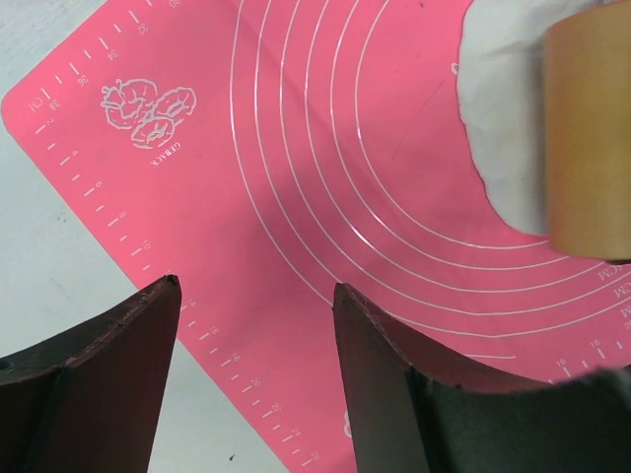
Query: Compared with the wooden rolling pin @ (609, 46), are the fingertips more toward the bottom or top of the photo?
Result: The fingertips are nearer the bottom of the photo than the wooden rolling pin @ (609, 46).
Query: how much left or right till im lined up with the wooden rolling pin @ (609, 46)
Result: Measured sideways from the fingers, the position of the wooden rolling pin @ (609, 46) is 13.1 centimetres to the right.
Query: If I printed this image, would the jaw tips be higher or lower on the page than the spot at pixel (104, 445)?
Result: In the image, the jaw tips appear higher than the spot at pixel (104, 445).
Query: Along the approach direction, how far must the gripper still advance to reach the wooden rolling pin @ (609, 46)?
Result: In the pointing direction, the distance still to close between the jaws and the wooden rolling pin @ (609, 46) is 7.6 centimetres.
